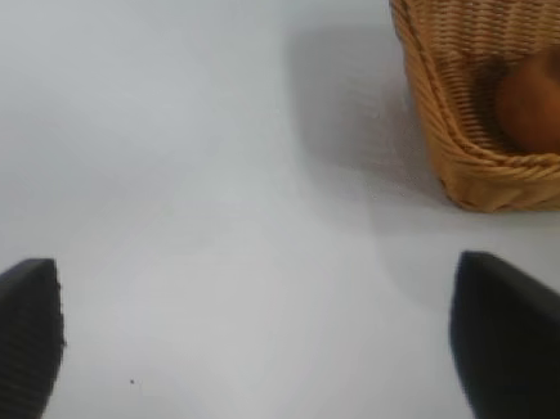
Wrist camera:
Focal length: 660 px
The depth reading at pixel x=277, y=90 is 508mm.
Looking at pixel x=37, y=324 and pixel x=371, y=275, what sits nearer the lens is pixel x=37, y=324.
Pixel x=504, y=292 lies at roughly 105mm from the camera.
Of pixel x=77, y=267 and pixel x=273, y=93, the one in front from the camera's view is pixel x=77, y=267.
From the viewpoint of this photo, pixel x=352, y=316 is 397mm away.
